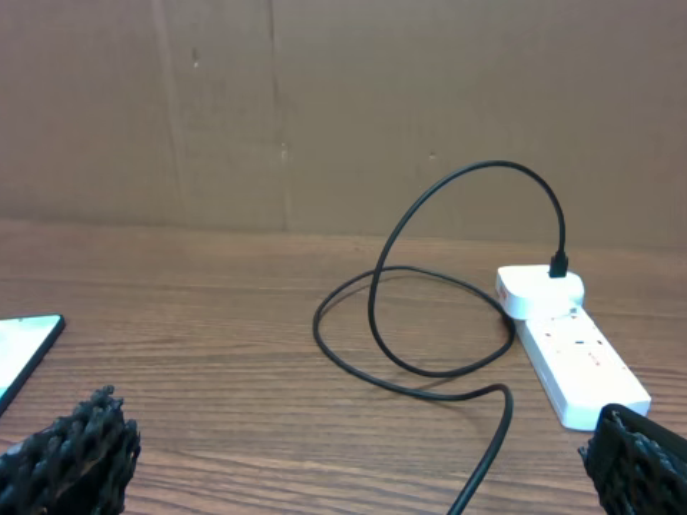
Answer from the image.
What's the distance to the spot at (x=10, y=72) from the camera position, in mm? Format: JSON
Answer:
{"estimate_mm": 620}
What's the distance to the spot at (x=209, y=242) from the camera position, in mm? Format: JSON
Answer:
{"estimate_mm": 620}
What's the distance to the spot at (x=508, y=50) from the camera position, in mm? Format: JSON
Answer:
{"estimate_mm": 506}
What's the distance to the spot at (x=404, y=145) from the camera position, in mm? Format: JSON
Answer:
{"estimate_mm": 572}
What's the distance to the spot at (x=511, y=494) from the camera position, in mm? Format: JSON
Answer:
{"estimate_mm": 276}
